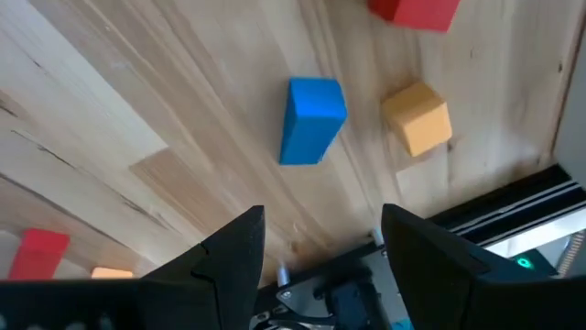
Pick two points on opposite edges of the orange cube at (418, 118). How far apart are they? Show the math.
Physical span ≈ 4.2 cm
Opposite edges: (402, 89), (433, 146)
Apparent span = √((433 − 402)² + (146 − 89)²) = 65 px
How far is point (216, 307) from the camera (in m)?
0.062
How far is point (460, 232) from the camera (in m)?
0.294
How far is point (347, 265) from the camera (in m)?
0.298
